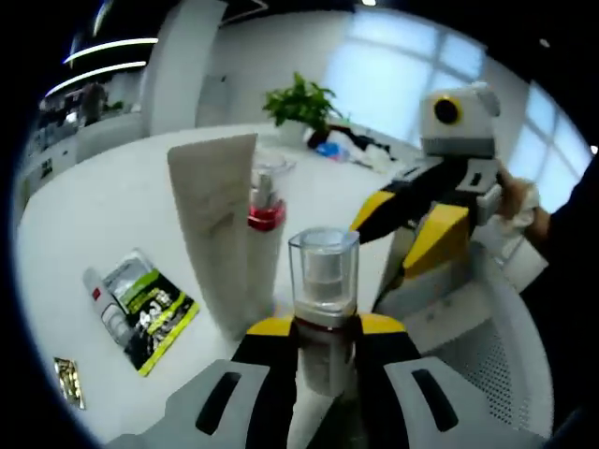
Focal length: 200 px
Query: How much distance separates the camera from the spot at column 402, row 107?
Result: 1.711 m
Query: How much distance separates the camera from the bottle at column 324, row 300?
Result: 0.092 m
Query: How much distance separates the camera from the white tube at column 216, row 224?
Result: 0.095 m
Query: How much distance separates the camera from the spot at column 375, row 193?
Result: 0.136 m
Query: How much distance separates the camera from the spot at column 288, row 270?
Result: 0.273 m
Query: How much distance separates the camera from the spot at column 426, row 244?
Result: 0.085 m
